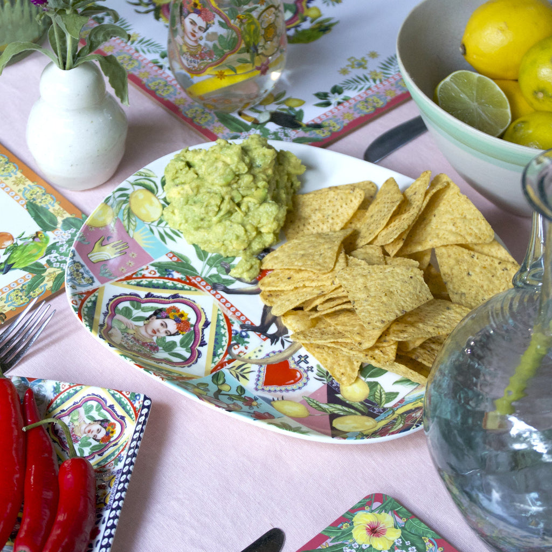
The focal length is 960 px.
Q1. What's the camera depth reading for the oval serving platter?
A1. The camera is 67.4 centimetres from the oval serving platter.

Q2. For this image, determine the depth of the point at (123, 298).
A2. Around 66.8 centimetres.

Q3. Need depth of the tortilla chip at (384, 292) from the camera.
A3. 62.9 centimetres or so.

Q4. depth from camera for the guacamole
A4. Maybe 68.6 centimetres.

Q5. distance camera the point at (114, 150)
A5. I'd say 73.5 centimetres.

